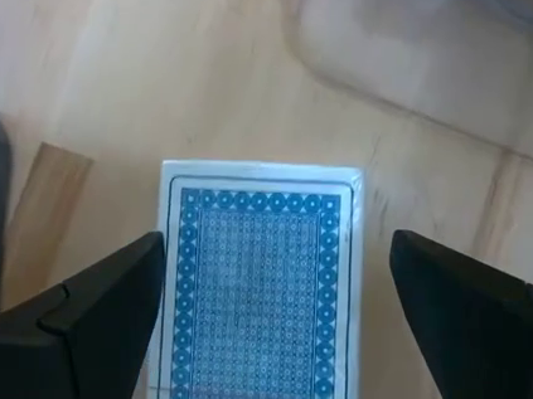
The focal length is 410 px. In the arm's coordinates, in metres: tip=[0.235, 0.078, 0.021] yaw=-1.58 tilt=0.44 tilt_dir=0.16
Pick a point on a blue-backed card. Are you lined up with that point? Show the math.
Blue-backed card: pixel (260, 280)
Going straight down, the gripper lands at: (281, 244)
Gap right in the picture ≈ -0.007 m
Gap up in the picture ≈ -0.010 m
Picture right, in the arm's axes = (cos(yaw), sin(yaw)) = (cos(-1.58), sin(-1.58)) = (-0.009, -1.000)
Picture up, in the arm's axes = (-sin(yaw), cos(yaw)) = (1.000, -0.009)
Move = gap right * picture right + gap up * picture up = -0.007 * (-0.009, -1.000) + (-0.010) * (1.000, -0.009) = (-0.010, 0.007) m
Goal = tip + move = (0.235, 0.078) + (-0.010, 0.007) = (0.225, 0.085) m
Length of the move = sqrt((-0.010)^2 + 0.007^2) = 0.012 m
Lined up (within 0.02 m)? 0.012 < 0.02, so yes
